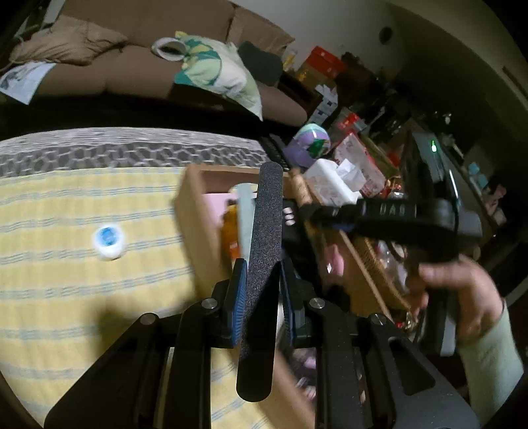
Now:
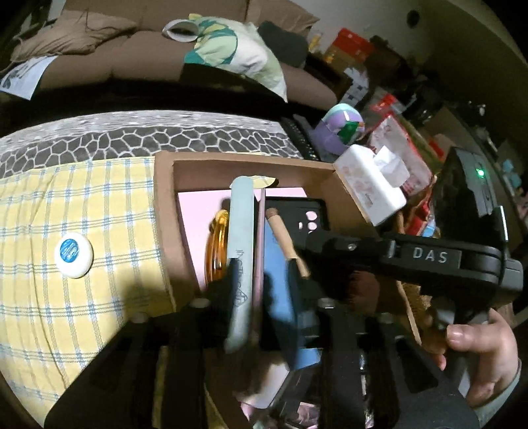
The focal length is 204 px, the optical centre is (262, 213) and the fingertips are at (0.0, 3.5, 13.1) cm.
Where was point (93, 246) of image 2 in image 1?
[126, 235]
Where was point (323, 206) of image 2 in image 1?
[296, 204]
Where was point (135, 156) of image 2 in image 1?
[151, 166]
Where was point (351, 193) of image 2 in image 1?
[318, 198]
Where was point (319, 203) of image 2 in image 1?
[293, 202]
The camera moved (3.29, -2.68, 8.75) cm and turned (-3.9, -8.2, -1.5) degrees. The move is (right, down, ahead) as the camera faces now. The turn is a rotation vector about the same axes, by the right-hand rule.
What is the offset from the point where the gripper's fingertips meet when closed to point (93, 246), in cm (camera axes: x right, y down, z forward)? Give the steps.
Same point in image 1: (126, 235)
Lens distortion: too large to triangulate
Depth by eye ~ 15.7 cm
Right of the camera ~ -17.6 cm
Down from the camera ~ 3.4 cm
From the fingertips = (right, down, depth) - fingertips = (-17.6, 3.4, 15.7) - (0.0, 3.5, 13.1) = (-17.6, -0.1, 2.6) cm
Between the fingers? no
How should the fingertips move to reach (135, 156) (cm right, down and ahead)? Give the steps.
Same point in image 1: (151, 166)
Lens distortion: too large to triangulate
Depth by eye ~ 24.1 cm
Right of the camera ~ -18.0 cm
Down from the camera ~ -8.1 cm
From the fingertips = (right, down, depth) - fingertips = (-18.0, -8.1, 24.1) - (0.0, 3.5, 13.1) = (-18.0, -11.6, 11.0) cm
Between the fingers? no
